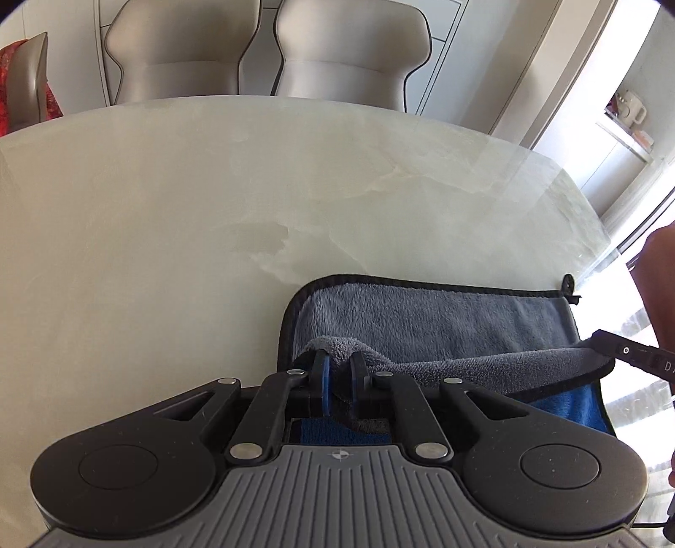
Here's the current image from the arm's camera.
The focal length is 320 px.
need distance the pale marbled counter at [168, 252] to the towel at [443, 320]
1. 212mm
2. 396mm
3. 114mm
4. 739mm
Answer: 1
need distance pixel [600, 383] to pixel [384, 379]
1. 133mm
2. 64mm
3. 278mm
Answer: 3
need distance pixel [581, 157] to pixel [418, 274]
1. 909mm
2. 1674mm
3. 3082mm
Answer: 2
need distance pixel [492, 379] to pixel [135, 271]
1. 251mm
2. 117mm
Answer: 1
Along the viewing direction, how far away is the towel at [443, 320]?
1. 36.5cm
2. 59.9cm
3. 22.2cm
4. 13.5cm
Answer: 3
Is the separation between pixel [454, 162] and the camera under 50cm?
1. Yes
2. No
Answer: 1
